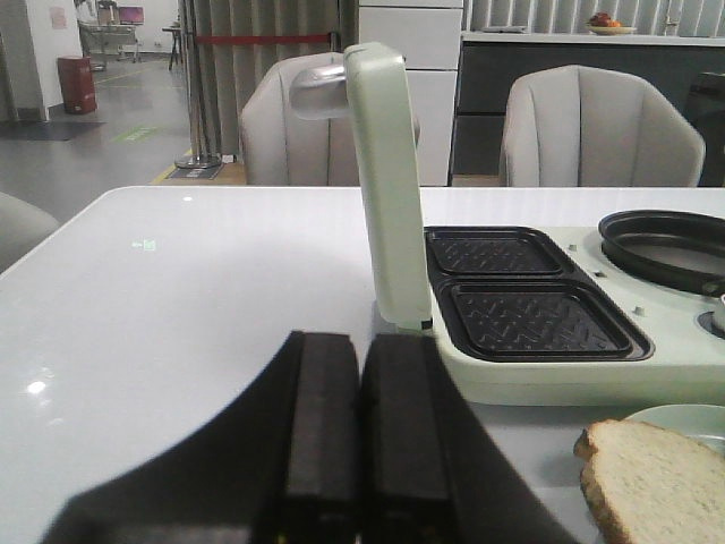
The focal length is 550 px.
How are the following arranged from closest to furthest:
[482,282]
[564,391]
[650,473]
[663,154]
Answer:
[650,473] < [564,391] < [482,282] < [663,154]

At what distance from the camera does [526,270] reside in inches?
19.73

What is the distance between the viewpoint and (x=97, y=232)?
2.350ft

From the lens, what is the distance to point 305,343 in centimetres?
11.0

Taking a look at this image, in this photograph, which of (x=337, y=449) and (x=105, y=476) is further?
(x=105, y=476)

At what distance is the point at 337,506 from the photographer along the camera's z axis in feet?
0.237

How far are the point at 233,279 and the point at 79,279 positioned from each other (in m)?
0.160

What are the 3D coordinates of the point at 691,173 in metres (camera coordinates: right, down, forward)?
(0.763, -0.169, 1.304)

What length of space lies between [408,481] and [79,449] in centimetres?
36.1

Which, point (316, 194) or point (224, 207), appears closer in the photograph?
point (224, 207)

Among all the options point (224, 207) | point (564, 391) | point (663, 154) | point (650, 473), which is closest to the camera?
point (650, 473)

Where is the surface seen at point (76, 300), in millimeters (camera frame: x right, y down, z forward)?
(-282, 53, 549)

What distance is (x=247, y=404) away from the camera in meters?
0.090

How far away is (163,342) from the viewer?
482mm

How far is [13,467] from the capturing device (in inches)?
13.70

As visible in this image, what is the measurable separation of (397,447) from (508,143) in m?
1.286

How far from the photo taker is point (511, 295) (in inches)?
18.14

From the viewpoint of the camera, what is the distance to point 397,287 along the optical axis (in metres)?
0.330

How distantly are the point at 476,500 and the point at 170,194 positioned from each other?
873 mm

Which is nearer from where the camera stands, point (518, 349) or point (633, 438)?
point (633, 438)

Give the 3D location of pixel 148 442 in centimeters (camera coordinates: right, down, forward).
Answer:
(-14.2, 13.0, 37.1)

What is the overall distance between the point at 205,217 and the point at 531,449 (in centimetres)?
55.9

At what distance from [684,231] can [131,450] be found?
549 millimetres
